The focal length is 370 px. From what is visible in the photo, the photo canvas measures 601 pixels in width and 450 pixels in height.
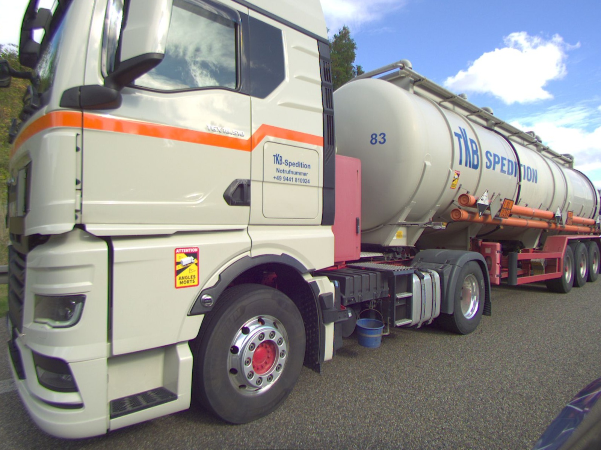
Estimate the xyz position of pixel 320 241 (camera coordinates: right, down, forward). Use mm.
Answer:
(170, 137, 3217)

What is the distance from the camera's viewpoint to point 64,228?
76.9 inches

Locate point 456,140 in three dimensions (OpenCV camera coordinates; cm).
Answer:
(214, -112, 525)

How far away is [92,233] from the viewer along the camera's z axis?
6.82ft

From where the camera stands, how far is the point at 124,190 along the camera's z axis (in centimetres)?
215

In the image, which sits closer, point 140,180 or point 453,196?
point 140,180

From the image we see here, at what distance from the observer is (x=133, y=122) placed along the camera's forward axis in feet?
7.08

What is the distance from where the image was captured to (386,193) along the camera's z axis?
4823mm

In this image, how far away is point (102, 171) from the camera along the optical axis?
6.76 feet

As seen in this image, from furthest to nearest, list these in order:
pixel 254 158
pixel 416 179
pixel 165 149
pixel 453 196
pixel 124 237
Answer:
pixel 453 196, pixel 416 179, pixel 254 158, pixel 165 149, pixel 124 237

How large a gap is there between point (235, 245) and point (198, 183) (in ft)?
1.58

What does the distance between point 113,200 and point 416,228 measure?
4.47 meters

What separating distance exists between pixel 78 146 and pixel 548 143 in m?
10.4

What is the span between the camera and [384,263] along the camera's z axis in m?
5.18

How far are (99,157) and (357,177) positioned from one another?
2691 millimetres

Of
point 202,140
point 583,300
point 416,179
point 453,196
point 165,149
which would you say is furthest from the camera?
point 583,300

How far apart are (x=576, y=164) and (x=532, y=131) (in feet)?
12.9

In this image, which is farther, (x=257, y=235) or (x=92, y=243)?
(x=257, y=235)

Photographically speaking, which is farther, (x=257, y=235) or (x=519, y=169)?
(x=519, y=169)

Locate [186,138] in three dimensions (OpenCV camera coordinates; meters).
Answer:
(-0.74, -0.54, 2.37)

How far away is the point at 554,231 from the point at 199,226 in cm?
985

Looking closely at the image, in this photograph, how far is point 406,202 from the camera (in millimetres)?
4961

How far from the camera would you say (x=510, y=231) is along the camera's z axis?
8.86 metres
